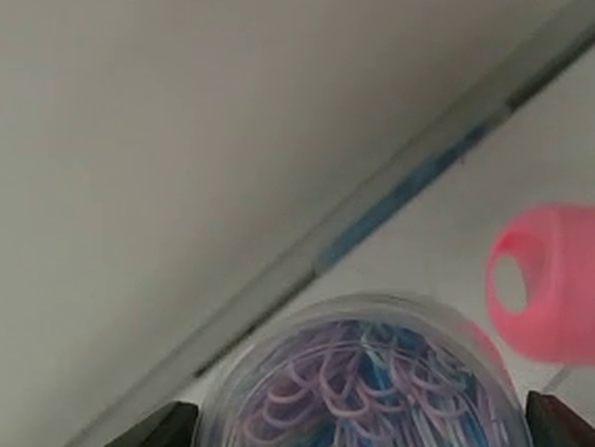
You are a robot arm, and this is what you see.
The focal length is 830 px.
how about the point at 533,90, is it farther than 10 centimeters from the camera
yes
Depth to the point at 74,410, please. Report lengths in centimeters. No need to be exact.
about 45 centimeters
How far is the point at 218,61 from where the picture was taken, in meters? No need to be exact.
about 0.26 meters
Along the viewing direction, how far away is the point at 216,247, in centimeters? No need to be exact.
about 36 centimeters
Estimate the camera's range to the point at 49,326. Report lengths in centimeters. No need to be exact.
about 36 centimeters
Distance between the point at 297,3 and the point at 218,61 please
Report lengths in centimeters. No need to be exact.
about 3 centimeters
